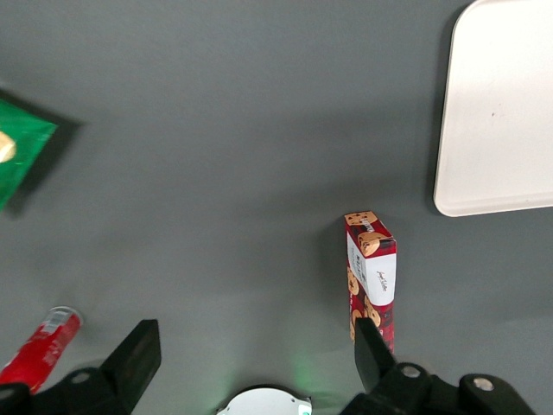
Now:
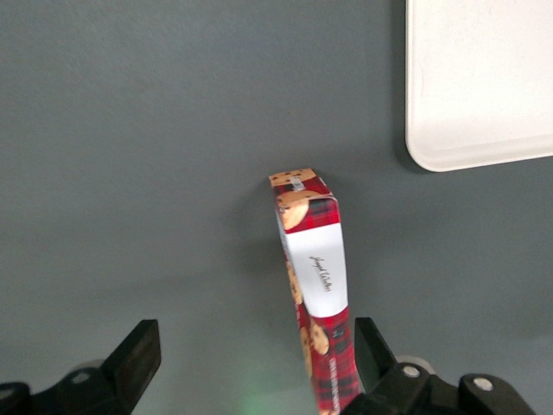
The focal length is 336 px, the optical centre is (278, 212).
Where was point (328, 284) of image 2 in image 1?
[385, 287]
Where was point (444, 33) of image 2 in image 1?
[463, 135]
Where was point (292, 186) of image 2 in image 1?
[365, 227]
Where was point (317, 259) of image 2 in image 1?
[380, 273]
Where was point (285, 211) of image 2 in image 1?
[366, 246]
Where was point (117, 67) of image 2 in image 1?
[263, 149]
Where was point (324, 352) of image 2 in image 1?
[377, 325]
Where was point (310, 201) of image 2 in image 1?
[380, 240]
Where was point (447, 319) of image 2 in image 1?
[448, 307]
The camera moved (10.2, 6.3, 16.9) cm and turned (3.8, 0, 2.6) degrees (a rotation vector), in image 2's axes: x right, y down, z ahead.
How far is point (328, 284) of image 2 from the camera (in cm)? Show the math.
Match in image 1: (385, 287)
Lens distortion: small
With the camera's turn undone = (385, 287) rotated by (-3.8, 0, -2.6) degrees = (391, 306)
Parallax in x = 391 - 328 = 63 px
Pixels from centre = 391 - 278 = 113 px
Depth = (focal length × move right - pixels from centre × move ahead) / parallax = (336 × 10.2 - 113 × 16.9) / 63 = (3427.2 - 1909.7) / 63 = 1517.5 / 63 = 24.1 cm
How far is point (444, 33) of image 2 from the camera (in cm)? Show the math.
Match in image 1: (463, 135)
Lens distortion: small
With the camera's turn undone = (463, 135) rotated by (-3.8, 0, -2.6) degrees = (457, 150)
Parallax in y = 150 - 33 = 117 px
Pixels from centre = 150 - 212 = -62 px
Depth = (focal length × move down - pixels from centre × move ahead) / parallax = (336 × 6.3 - (-62) × 16.9) / 117 = (2116.8 - (-1047.8)) / 117 = 3164.6 / 117 = 27.0 cm
